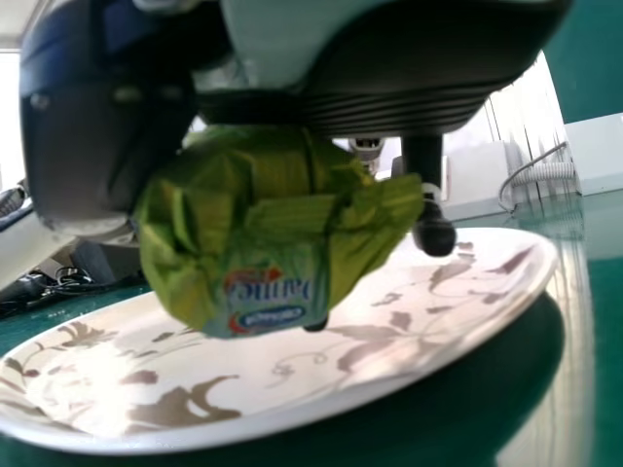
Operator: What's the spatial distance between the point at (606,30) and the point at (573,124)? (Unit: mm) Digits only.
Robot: 170
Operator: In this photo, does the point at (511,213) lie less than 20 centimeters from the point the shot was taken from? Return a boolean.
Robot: False
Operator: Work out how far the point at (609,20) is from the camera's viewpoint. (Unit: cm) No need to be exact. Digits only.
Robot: 40
